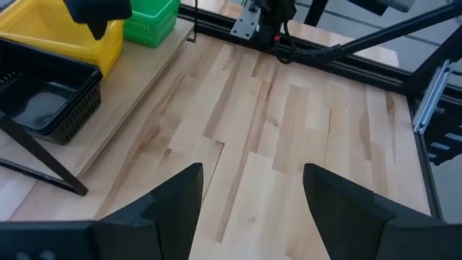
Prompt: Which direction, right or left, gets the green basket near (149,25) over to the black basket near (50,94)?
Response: left

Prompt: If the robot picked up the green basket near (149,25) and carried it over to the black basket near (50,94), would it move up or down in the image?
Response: down

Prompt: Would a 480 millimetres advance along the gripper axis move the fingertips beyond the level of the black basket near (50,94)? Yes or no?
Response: yes

